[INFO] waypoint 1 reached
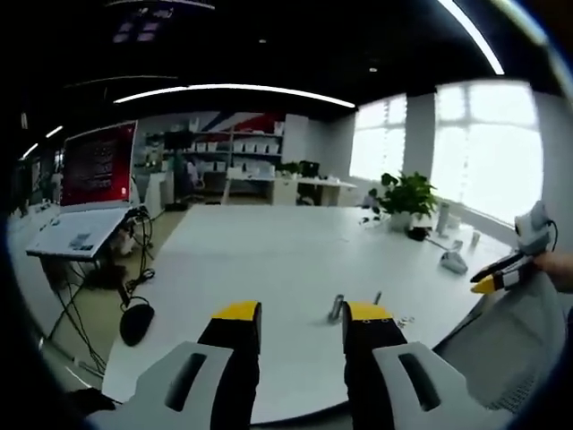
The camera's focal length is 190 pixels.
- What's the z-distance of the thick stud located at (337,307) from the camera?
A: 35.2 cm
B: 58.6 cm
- A: 35.2 cm
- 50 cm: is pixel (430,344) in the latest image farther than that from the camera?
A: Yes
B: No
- B: No
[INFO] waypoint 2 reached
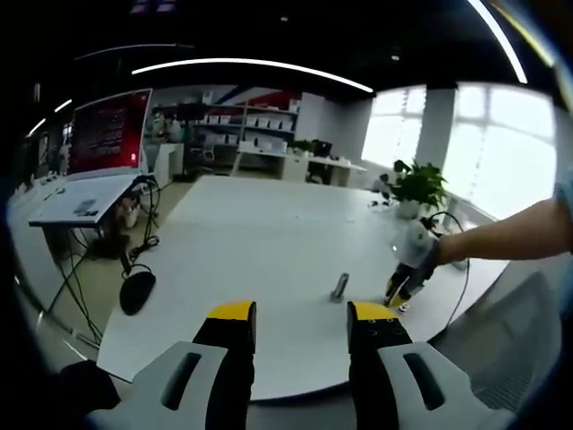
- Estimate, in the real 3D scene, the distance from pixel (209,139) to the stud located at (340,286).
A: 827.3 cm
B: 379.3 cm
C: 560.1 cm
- C: 560.1 cm
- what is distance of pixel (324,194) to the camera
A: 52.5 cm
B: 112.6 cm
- B: 112.6 cm
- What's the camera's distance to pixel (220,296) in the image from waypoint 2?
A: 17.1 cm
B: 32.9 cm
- B: 32.9 cm
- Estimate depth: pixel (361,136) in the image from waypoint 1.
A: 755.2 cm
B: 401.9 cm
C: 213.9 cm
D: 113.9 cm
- B: 401.9 cm
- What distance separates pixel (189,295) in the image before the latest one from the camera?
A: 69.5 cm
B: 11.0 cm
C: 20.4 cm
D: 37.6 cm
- D: 37.6 cm
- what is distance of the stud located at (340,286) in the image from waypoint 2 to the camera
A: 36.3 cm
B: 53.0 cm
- A: 36.3 cm
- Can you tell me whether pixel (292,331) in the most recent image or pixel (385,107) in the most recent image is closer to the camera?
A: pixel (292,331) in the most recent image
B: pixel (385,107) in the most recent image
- A: pixel (292,331) in the most recent image
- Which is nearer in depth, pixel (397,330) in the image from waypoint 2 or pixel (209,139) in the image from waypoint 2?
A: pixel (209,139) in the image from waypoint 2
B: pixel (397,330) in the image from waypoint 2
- B: pixel (397,330) in the image from waypoint 2
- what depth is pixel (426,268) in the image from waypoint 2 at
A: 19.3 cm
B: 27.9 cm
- B: 27.9 cm
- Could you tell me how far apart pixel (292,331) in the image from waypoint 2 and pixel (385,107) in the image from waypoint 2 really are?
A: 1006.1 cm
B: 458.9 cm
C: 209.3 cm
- B: 458.9 cm
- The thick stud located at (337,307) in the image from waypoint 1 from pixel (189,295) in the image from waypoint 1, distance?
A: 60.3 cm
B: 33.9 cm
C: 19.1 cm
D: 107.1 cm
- B: 33.9 cm
